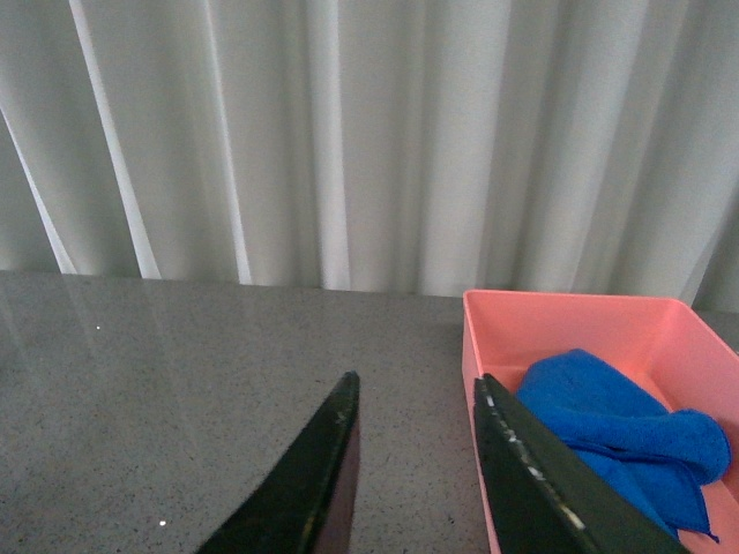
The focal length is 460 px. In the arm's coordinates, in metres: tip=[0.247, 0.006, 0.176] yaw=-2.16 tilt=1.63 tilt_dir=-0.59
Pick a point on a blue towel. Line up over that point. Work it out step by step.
Blue towel: pixel (624, 428)
Spot straight below the gripper: below the picture
Offset right in the picture ≈ 0.201 m
Offset up in the picture ≈ 0.207 m
Picture right, in the arm's axes = (cos(yaw), sin(yaw)) = (cos(-2.16), sin(-2.16)) = (-0.556, -0.831)
Picture up, in the arm's axes = (-sin(yaw), cos(yaw)) = (0.831, -0.556)
Move = offset right · picture right + offset up · picture up = 0.201 · (-0.556, -0.831) + 0.207 · (0.831, -0.556) = (0.060, -0.282) m
Goal = tip + move = (0.247, 0.006) + (0.060, -0.282) = (0.307, -0.276) m
Length of the move = √(0.060² + (-0.282)²) = 0.288 m
Already lined up (within 0.02 m)? 0.288 ≥ 0.02, so no
